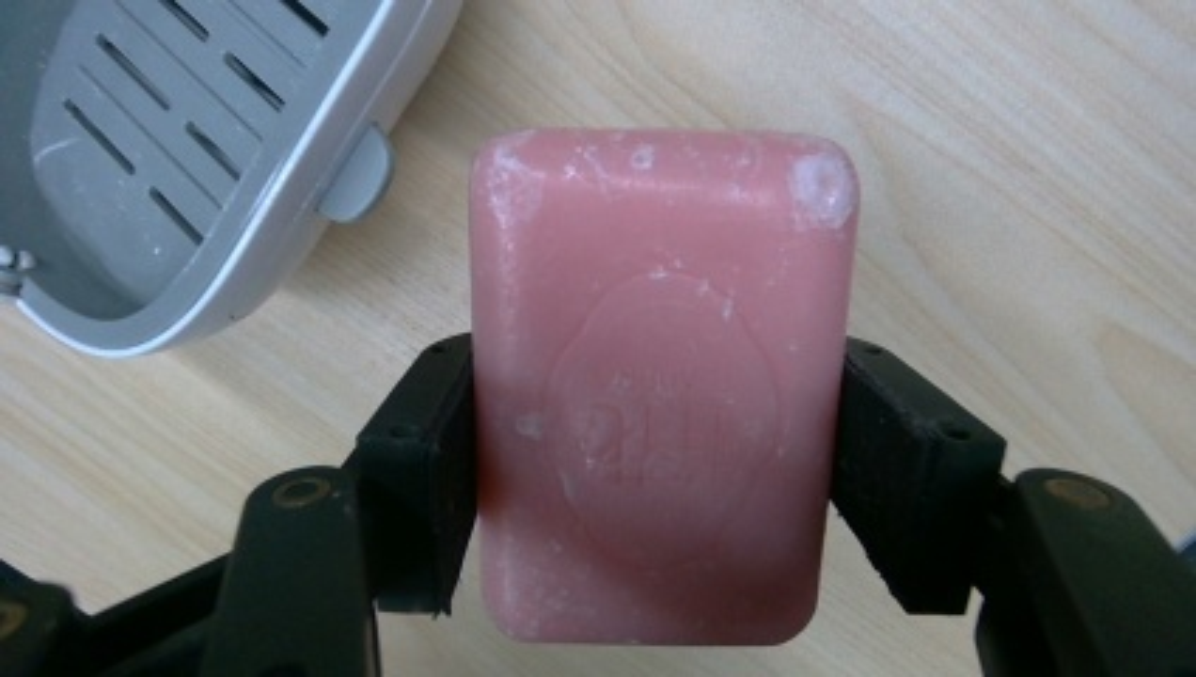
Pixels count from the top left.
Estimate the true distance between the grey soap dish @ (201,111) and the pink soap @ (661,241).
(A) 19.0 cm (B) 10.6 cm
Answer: (B) 10.6 cm
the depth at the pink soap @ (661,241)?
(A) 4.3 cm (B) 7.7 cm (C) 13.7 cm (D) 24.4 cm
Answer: (B) 7.7 cm
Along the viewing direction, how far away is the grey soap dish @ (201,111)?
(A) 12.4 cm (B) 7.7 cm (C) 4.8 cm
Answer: (A) 12.4 cm
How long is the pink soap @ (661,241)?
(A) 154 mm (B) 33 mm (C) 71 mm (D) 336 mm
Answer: (C) 71 mm
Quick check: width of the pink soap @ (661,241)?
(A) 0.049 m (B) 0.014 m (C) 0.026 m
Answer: (A) 0.049 m
